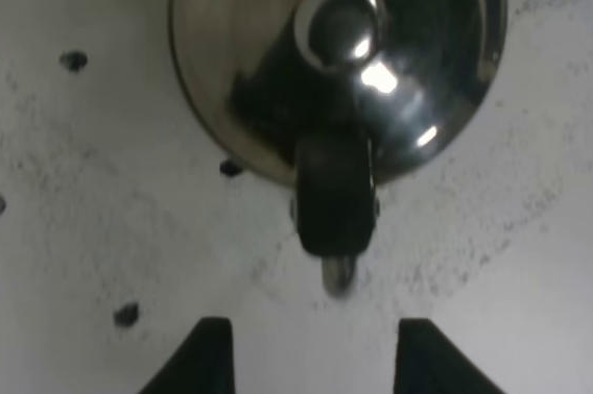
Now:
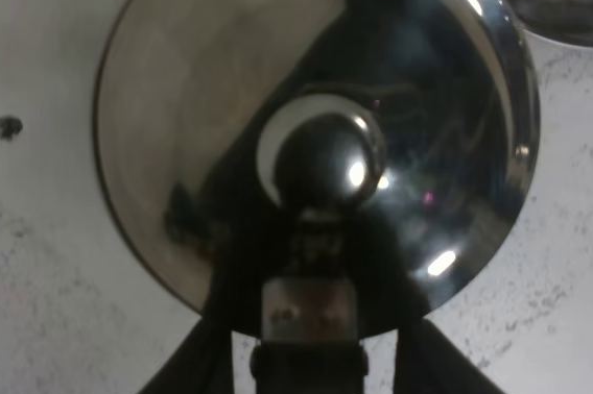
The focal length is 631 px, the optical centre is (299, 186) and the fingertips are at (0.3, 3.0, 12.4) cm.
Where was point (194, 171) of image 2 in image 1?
[251, 56]
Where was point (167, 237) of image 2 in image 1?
[227, 112]
